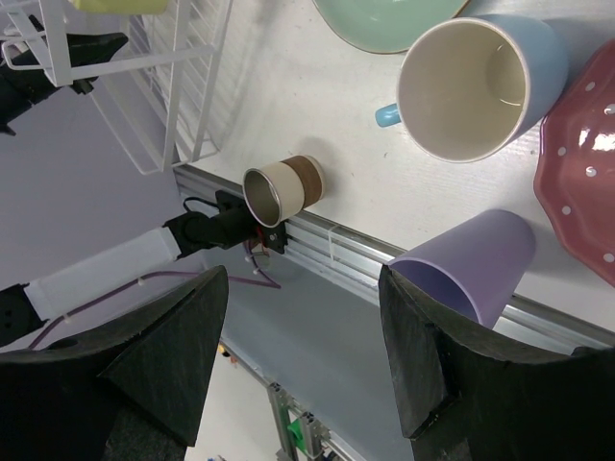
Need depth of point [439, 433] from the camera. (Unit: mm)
77 millimetres
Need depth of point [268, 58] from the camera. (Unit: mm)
481 millimetres
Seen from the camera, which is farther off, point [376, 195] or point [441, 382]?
point [376, 195]
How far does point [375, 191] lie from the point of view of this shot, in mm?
438 millimetres
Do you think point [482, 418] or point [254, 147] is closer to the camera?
point [482, 418]
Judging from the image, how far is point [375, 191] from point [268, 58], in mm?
222 millimetres
